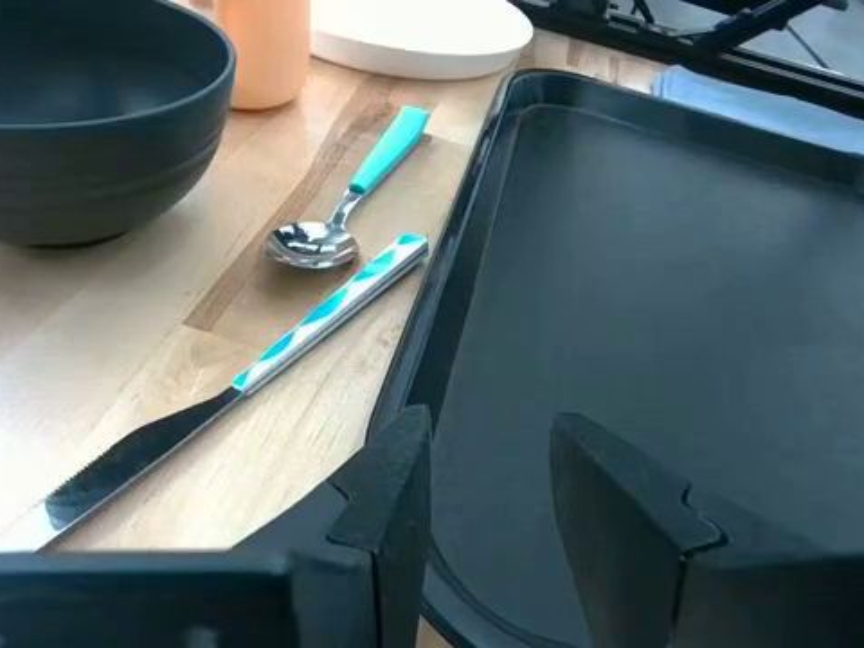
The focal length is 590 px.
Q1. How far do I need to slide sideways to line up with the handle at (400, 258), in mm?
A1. 28 millimetres to the left.

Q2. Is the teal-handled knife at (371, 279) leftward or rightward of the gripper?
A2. Left.

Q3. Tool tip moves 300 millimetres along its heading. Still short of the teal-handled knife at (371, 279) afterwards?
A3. No.

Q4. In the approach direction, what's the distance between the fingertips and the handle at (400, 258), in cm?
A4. 15.7 centimetres.

